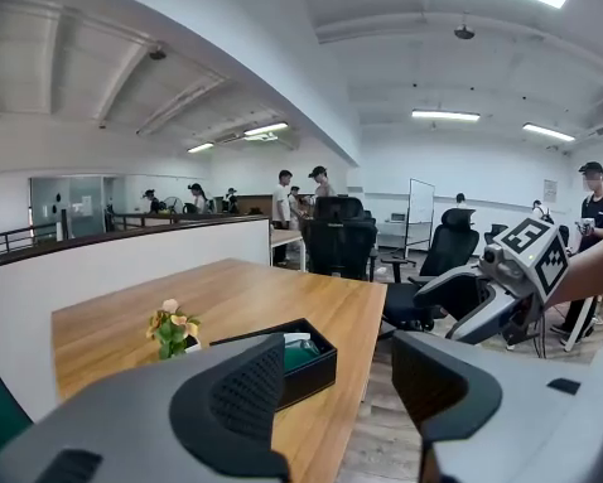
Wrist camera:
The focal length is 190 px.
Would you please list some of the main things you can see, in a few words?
Table, flowers, open container, chairs, whiteboard, people, grippers
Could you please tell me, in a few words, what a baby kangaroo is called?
A joey
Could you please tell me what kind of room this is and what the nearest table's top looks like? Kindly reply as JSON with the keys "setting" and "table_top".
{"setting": "a large indoor room like an office or workshop", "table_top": "light brown wood look"}
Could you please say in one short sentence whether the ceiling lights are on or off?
The ceiling lights are on.
distance from camera to the point at pixel [300, 358]? Give it in feet.
1ft
